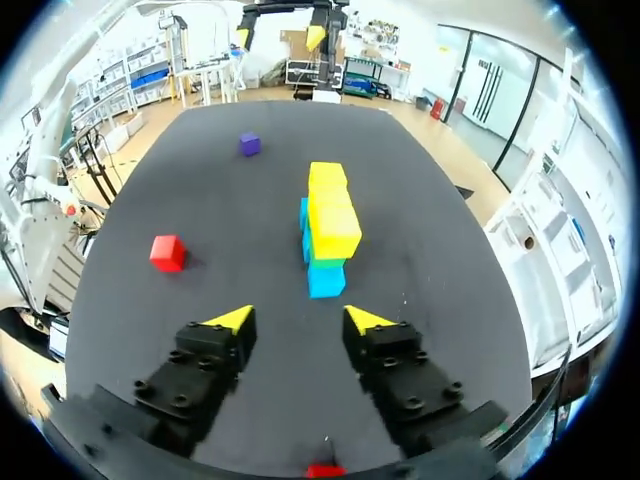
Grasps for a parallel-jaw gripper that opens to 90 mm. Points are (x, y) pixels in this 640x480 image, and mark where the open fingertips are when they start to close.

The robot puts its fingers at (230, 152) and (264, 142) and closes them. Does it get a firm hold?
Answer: Yes

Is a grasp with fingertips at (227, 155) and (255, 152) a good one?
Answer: No

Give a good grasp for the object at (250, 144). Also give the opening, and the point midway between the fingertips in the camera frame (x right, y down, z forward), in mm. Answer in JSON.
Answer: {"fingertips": [[235, 149], [265, 145]], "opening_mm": 55, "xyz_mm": [-102, -156, 354]}

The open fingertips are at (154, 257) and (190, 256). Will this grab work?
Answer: Yes

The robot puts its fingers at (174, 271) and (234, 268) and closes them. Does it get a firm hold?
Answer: No

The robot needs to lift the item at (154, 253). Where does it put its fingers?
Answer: [[169, 234], [175, 286]]

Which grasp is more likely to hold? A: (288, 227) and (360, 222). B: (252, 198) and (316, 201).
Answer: A

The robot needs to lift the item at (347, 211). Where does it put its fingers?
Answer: [[291, 221], [359, 221]]

